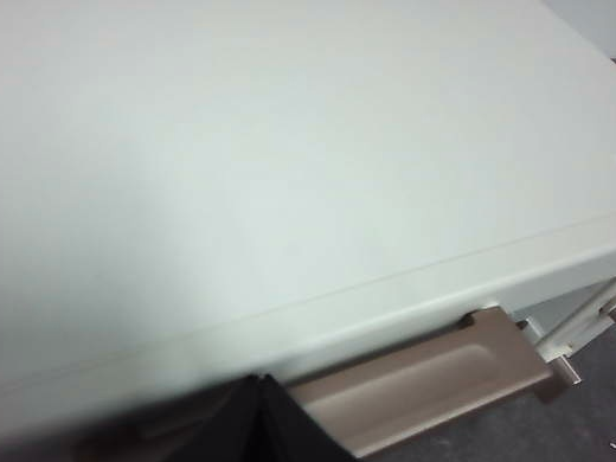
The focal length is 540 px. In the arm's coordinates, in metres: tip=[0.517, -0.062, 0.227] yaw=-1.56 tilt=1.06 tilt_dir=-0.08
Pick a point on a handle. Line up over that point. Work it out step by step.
Handle: at (428, 392)
Going straight down, the gripper lands at: (263, 414)
Gap right in the image ≈ 0.048 m
Gap up in the image ≈ 0.016 m
Image right, in the arm's axes = (cos(yaw), sin(yaw)) = (cos(-1.56), sin(-1.56)) = (0.011, -1.000)
Image up, in the arm's axes = (-sin(yaw), cos(yaw)) = (1.000, 0.011)
Move = gap right · image right + gap up · image up = 0.048 · (0.011, -1.000) + 0.016 · (1.000, 0.011) = (0.017, -0.048) m
New position = tip + move = (0.517, -0.062) + (0.017, -0.048) = (0.534, -0.110) m
Distance to move = √(0.017² + (-0.048)²) = 0.051 m
Lined up to begin with (within 0.02 m)? 0.051 ≥ 0.02, so no
